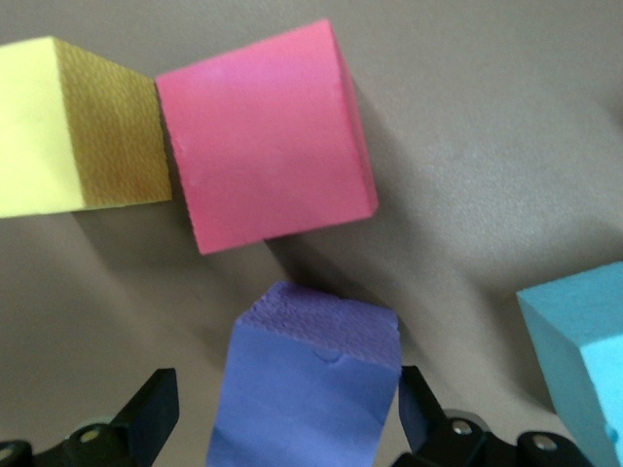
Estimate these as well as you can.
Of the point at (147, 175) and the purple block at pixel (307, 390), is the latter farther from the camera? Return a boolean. False
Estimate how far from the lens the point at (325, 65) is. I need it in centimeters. 11.0
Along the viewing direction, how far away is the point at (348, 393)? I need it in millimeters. 117
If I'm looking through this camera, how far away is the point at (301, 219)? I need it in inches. 4.6
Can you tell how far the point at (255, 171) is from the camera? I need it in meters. 0.118
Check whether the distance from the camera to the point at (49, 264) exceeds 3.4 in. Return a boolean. True
